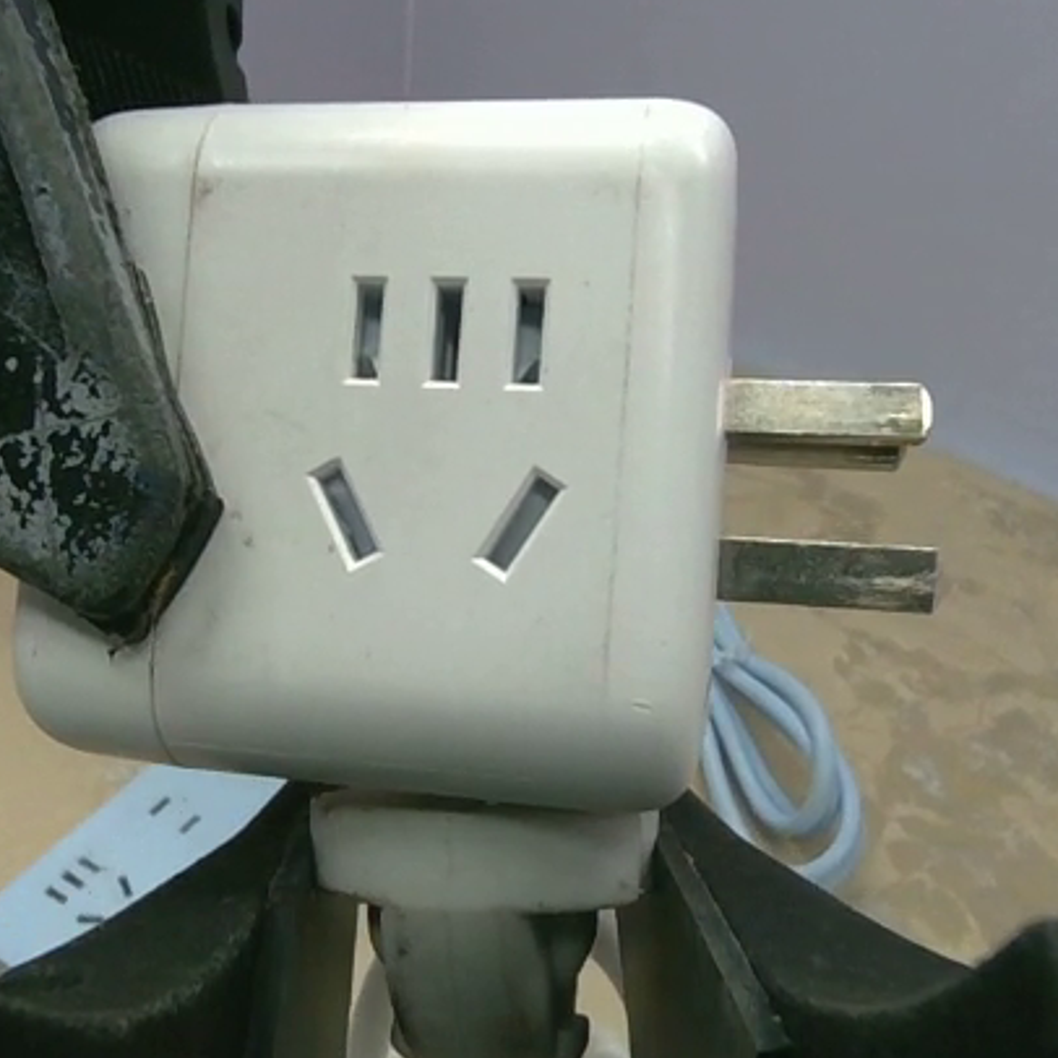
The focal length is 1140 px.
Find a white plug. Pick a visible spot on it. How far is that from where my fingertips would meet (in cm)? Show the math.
Where the fingertips would meet: pixel (491, 774), depth ~ 14.8 cm
White plug: pixel (433, 269), depth ~ 8.6 cm
Forward = object depth - fingertip depth = 8.6 - 14.8 = -6.2 cm
Right of the fingertips ~ -0.4 cm
Down from the fingertips ~ -4.9 cm
Total distance = sqrt(forward**2 + right**2 + down**2) = sqrt((-6.2)**2 + (-0.4)**2 + (-4.9)**2) = 7.9 cm
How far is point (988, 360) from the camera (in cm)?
63.2
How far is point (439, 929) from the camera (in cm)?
9.8
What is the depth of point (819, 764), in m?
0.369
